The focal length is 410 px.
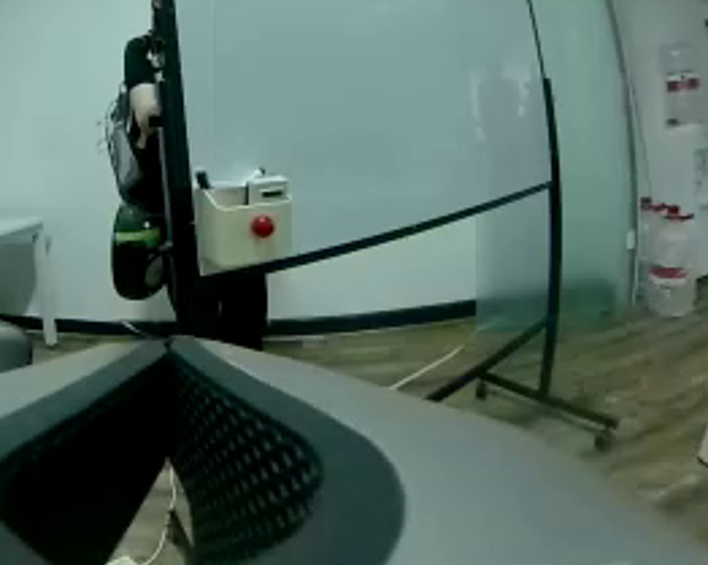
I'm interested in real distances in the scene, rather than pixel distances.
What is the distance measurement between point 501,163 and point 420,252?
1.17 m

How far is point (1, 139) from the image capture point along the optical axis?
1.57 m

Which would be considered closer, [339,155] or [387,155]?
[339,155]

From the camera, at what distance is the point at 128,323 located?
2129 mm

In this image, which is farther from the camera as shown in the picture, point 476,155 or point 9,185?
point 9,185

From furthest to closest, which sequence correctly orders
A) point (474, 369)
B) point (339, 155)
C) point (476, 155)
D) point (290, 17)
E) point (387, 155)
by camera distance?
point (474, 369), point (476, 155), point (387, 155), point (339, 155), point (290, 17)

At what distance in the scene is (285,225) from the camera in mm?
580

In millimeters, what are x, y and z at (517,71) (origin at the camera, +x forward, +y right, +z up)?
(1143, 513, 559)

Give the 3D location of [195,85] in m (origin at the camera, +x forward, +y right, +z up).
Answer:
(0.536, -0.224, 0.294)

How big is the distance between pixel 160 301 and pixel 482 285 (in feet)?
5.52

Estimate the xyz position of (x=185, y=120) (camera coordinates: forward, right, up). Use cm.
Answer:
(53.7, -24.0, 23.5)

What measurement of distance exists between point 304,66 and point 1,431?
72.5 cm

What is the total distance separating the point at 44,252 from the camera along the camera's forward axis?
1825 mm

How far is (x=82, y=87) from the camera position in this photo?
1610 mm

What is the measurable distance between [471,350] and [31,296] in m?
2.38

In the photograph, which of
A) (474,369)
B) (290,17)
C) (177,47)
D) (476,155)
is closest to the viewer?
(177,47)

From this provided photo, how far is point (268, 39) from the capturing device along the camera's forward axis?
60.0 centimetres

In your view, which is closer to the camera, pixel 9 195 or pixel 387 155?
pixel 387 155

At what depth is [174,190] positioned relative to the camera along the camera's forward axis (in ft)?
1.80

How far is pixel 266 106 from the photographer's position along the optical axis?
62.5 centimetres

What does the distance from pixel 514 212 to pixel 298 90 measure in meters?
1.68

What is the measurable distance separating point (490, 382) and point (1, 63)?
283.2 cm

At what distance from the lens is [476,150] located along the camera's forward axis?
3.418 ft
